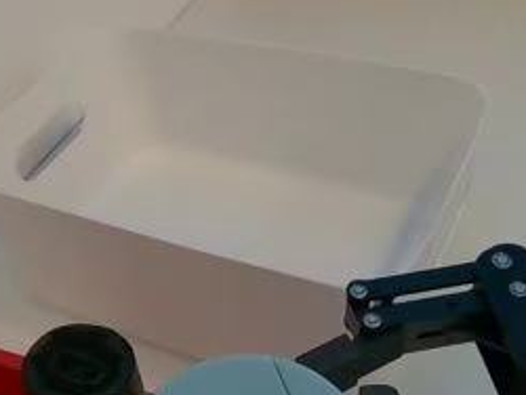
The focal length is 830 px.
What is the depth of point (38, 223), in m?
0.498
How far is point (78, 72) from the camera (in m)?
0.624
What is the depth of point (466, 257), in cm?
56.6
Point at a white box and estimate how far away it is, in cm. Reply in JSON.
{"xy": [186, 190], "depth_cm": 65.3}
